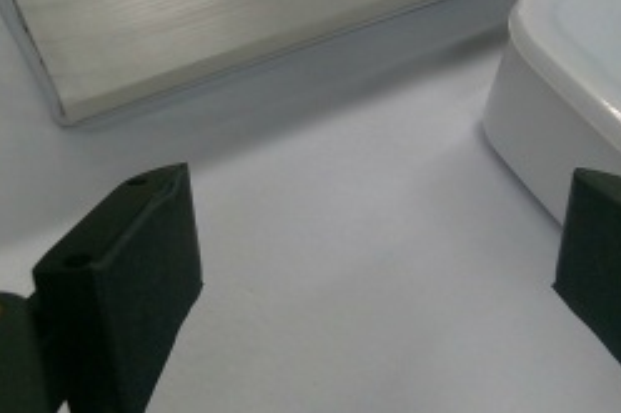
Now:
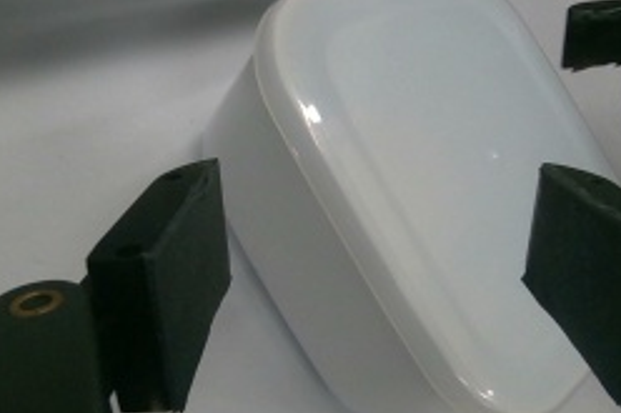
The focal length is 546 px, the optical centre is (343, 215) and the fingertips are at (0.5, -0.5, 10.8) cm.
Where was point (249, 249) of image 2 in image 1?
[530, 184]
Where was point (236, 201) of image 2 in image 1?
[514, 146]
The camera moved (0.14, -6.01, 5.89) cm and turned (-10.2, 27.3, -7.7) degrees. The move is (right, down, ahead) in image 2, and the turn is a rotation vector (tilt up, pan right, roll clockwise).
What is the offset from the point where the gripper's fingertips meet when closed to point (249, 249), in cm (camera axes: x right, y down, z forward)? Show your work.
Match in image 1: (530, 184)
Lens distortion: small
Corrected for the turn = (530, 184) rotated by (10.2, -27.3, 7.7) degrees = (273, 94)
Parallax in y = 94 - 249 = -155 px
Pixels from centre = 94 - 215 = -121 px
Depth = (focal length · move down - pixels from centre · move ahead) / parallax = (546 · (-6.01) - (-121) · 5.89) / (-155) = (-3281.46 - (-712.69)) / (-155) = -2568.77 / (-155) = 16.6 cm
Right of the camera = (x - centre x) · depth / focal length = (249 - 343) · 16.6 / 546 = -2.9 cm
Down from the camera = (y - centre y) · depth / focal length = (249 - 215) · 16.6 / 546 = 1.0 cm
Offset = (right, down, depth) - fingertips = (-2.9, 1.0, 16.6) - (0.5, -0.5, 10.8) = (-3.4, 1.5, 5.8) cm
Between the fingers? no
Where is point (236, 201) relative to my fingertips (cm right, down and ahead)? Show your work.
Match in image 1: (514, 146)
Lens distortion: small
Corrected for the turn = (514, 146) rotated by (10.2, -27.3, 7.7) degrees = (263, 53)
Parallax in y = 53 - 201 = -148 px
Pixels from centre = 53 - 215 = -162 px
Depth = (focal length · move down - pixels from centre · move ahead) / parallax = (546 · (-6.01) - (-162) · 5.89) / (-148) = (-3281.46 - (-954.18)) / (-148) = -2327.28 / (-148) = 15.7 cm
Right of the camera = (x - centre x) · depth / focal length = (236 - 343) · 15.7 / 546 = -3.1 cm
Down from the camera = (y - centre y) · depth / focal length = (201 - 215) · 15.7 / 546 = -0.4 cm
Offset = (right, down, depth) - fingertips = (-3.1, -0.4, 15.7) - (0.5, -0.5, 10.8) = (-3.6, 0.1, 4.9) cm
Between the fingers? no
